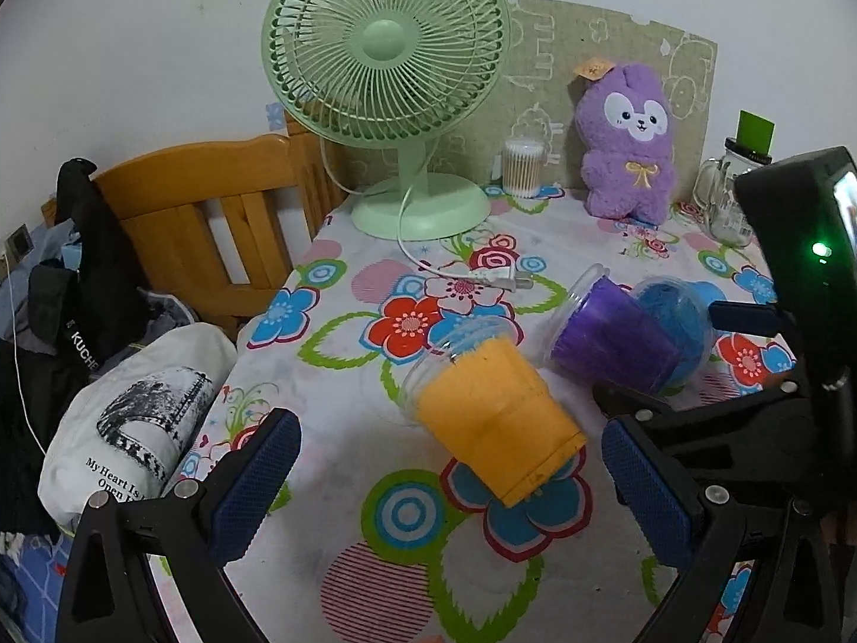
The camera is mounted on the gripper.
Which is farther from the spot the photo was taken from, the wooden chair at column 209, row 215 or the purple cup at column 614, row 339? the wooden chair
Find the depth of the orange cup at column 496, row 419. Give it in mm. approximately 158 millimeters
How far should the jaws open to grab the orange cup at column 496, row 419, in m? approximately 0.058 meters
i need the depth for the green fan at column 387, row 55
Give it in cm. approximately 23.3 centimeters
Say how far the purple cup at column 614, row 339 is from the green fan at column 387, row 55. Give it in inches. approximately 10.3 inches
